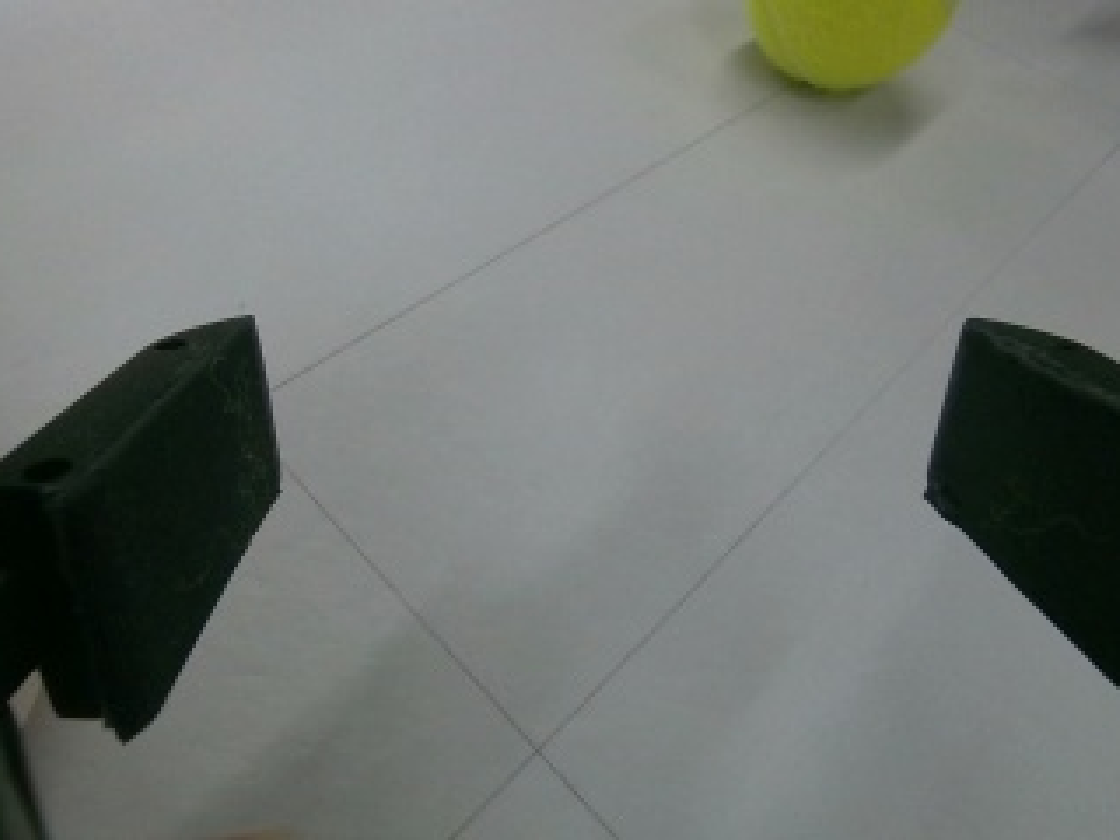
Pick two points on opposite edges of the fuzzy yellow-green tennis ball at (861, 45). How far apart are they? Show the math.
Physical span ~ 5.1 cm
Opposite edges: (761, 45), (932, 45)
Apparent span = 932 - 761 = 171 px
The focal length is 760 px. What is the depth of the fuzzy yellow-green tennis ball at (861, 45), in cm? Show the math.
Distance from the camera = focal length * physical span / apparent span = 760 * 5.1 / 171 = 22.7 cm
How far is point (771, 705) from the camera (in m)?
0.133
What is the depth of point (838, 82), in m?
0.242
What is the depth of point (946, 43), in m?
0.291
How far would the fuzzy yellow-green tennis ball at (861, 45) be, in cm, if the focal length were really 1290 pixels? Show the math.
Distance from the camera = focal length * physical span / apparent span = 1290 * 5.1 / 171 = 38.5 cm
